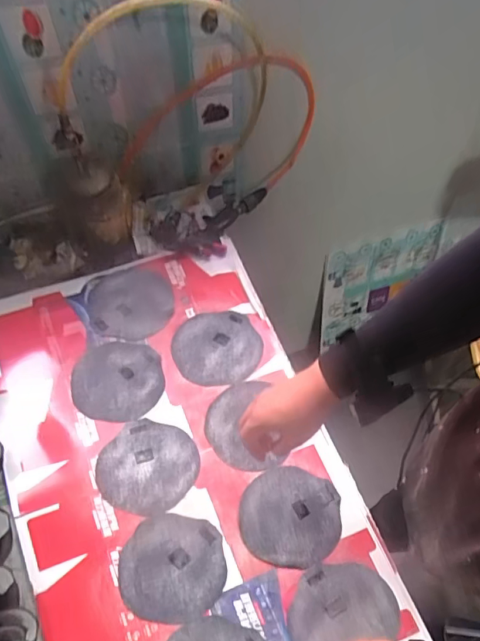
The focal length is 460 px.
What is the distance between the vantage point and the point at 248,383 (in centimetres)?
75.2

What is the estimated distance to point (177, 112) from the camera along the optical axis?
1.039m

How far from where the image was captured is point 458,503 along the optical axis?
45.1 centimetres

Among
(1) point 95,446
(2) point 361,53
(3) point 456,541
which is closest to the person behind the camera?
(3) point 456,541

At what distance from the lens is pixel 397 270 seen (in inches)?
61.05

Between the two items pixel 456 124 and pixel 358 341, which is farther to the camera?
pixel 456 124

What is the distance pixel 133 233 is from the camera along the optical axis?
98.1cm

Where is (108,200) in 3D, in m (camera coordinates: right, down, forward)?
(-0.215, -0.169, 0.897)

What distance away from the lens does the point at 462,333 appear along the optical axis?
473 millimetres

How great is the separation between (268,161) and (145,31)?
1.105ft

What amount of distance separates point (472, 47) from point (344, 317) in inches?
28.47

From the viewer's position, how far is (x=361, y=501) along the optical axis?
623 mm

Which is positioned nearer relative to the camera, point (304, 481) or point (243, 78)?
point (304, 481)

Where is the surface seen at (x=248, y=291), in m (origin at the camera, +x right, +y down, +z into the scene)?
(0.022, -0.025, 0.878)

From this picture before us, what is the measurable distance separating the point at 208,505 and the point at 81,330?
0.393 m

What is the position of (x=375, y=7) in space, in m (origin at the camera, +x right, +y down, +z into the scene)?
(0.262, -0.525, 1.035)

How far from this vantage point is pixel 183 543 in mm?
592

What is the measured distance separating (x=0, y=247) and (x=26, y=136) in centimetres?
20.3

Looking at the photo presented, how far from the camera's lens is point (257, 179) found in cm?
116.2

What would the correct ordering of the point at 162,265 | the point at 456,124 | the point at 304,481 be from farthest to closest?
the point at 456,124
the point at 162,265
the point at 304,481

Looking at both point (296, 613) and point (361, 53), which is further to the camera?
point (361, 53)

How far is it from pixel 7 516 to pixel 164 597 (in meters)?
0.256

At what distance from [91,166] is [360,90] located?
59.5cm
